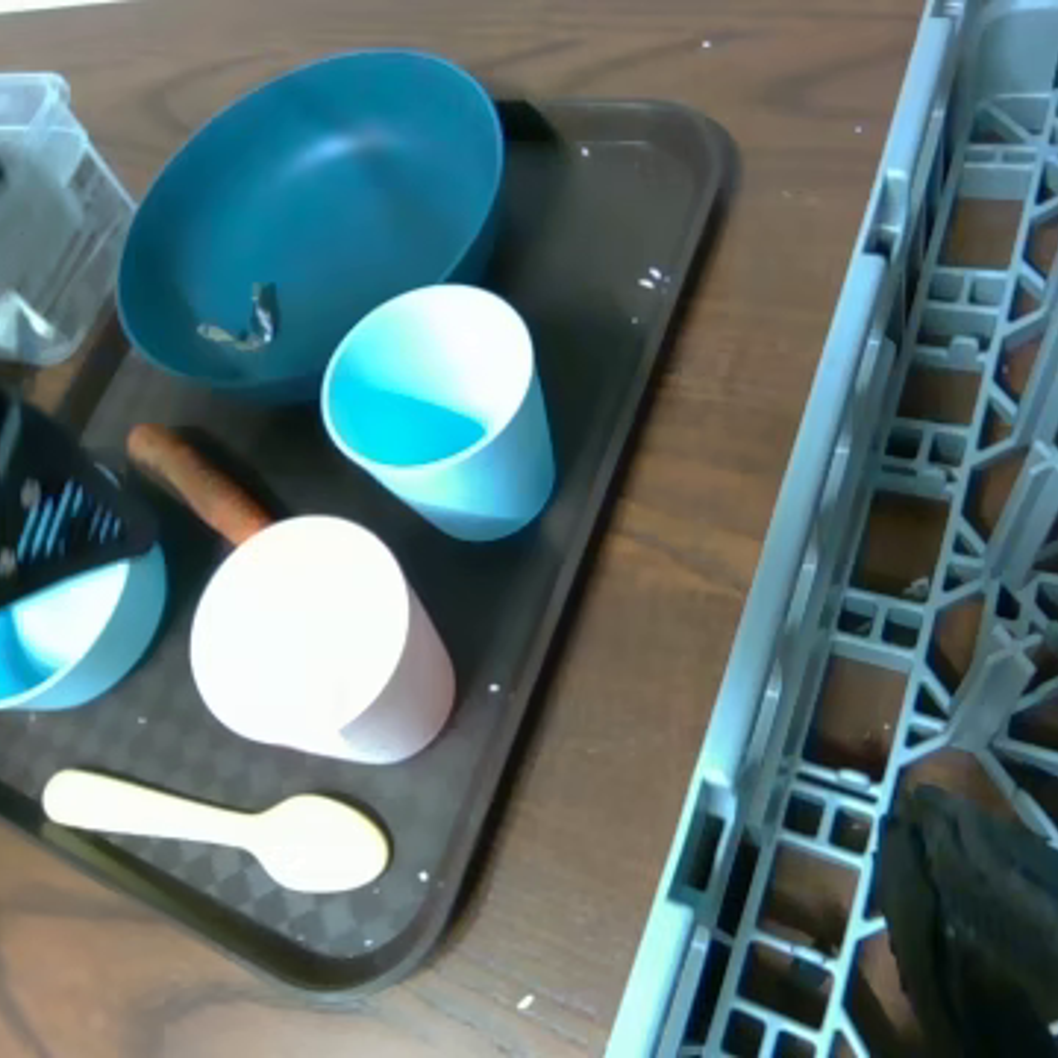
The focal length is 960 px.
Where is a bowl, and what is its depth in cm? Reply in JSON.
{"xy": [318, 207], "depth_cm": 50.4}
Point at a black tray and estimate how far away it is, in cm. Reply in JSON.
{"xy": [618, 166], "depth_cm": 44.7}
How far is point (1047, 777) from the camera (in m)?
0.277
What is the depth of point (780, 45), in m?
0.446
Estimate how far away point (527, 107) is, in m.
0.475
